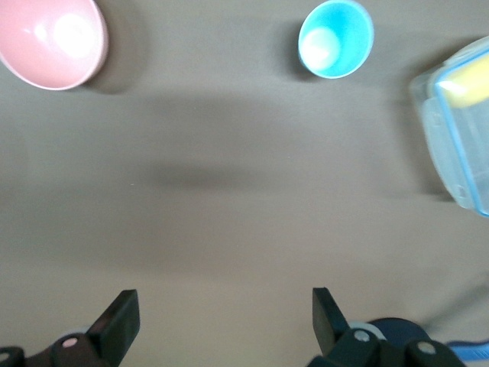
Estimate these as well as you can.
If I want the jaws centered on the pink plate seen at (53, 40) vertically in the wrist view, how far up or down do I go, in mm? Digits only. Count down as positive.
-223
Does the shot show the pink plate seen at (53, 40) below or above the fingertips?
above
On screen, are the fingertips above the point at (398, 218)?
no
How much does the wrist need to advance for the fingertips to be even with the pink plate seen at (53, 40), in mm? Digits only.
252
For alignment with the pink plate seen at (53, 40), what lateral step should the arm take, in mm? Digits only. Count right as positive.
-241
